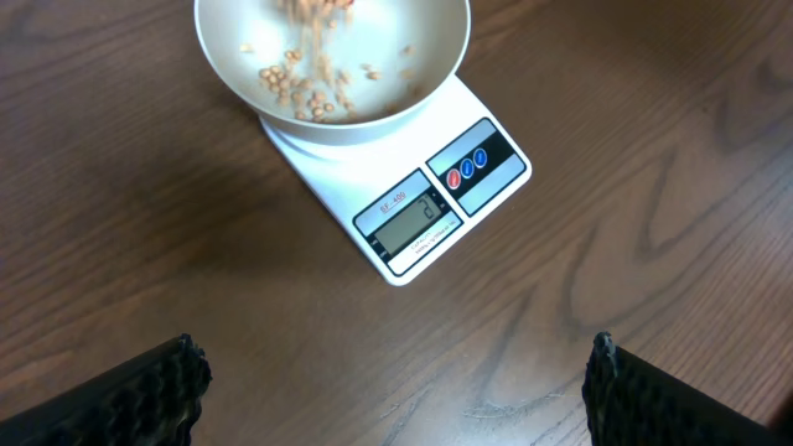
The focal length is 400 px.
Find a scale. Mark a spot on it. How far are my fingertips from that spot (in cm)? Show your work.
Where the fingertips would meet: pixel (395, 365), depth ~ 9.5 cm
Scale: pixel (409, 187), depth ~ 30.7 cm
Ahead = object depth - fingertip depth = 30.7 - 9.5 = 21.2 cm
Right of the fingertips ~ 0.8 cm
Down from the fingertips ~ -6.1 cm
Distance = sqrt(ahead**2 + right**2 + down**2) = sqrt(21.2**2 + 0.8**2 + (-6.1)**2) = 22.1 cm
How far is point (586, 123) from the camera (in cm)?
36.2
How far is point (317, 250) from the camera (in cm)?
30.7
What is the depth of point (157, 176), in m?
0.309
